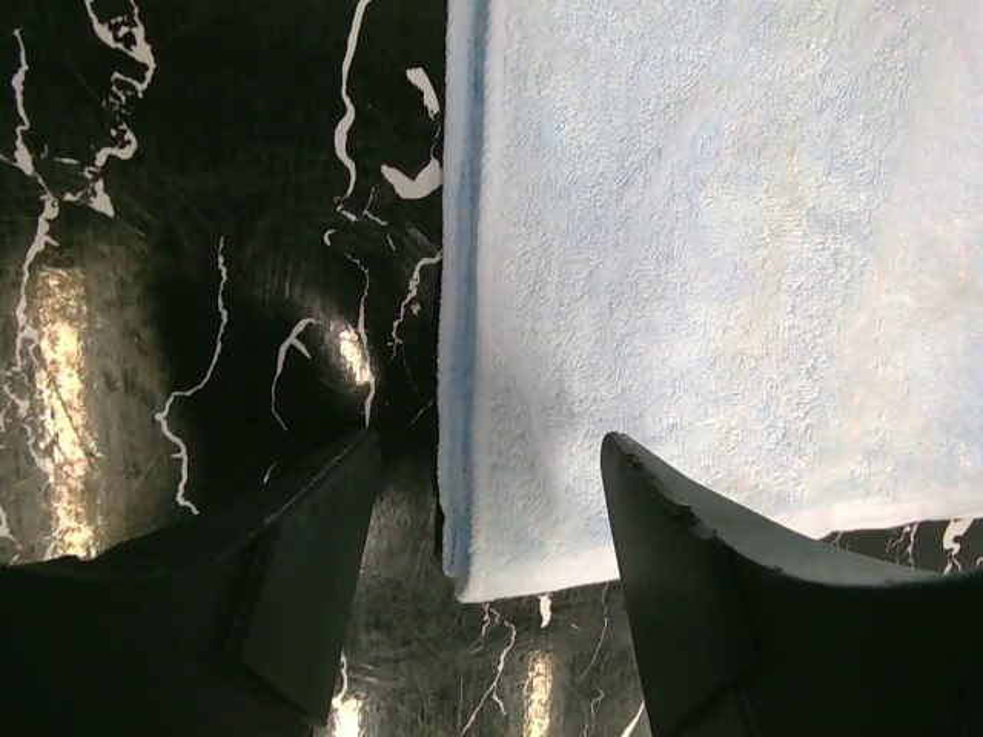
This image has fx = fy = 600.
Only counting the approach direction, the towel located at (714, 200) is forward of the fingertip plane by 71 mm.
To center on the towel located at (714, 200), the arm must translate right.
